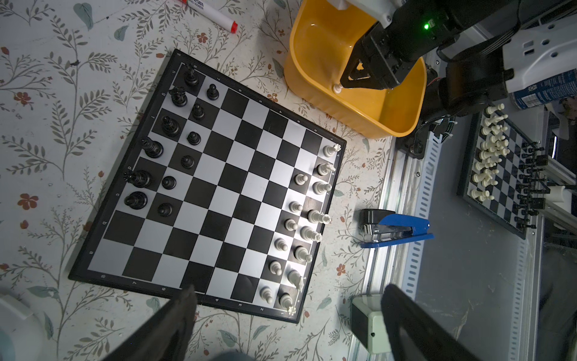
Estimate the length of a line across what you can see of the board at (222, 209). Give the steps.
Actual size ≈ 28.7 cm
Edges: (120, 162), (317, 253)
Apparent size = √((317 − 120)² + (253 − 162)²) = 217 px
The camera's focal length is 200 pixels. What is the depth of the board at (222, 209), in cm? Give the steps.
Distance = focal length × actual size / apparent size = 200 × 28.7 / 217 = 26.5 cm
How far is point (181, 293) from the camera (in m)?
0.086
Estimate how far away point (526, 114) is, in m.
0.579
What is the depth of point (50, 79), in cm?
23.5
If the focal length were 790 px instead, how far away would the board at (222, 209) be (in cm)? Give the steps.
Distance = focal length × actual size / apparent size = 790 × 28.7 / 217 = 104.5 cm
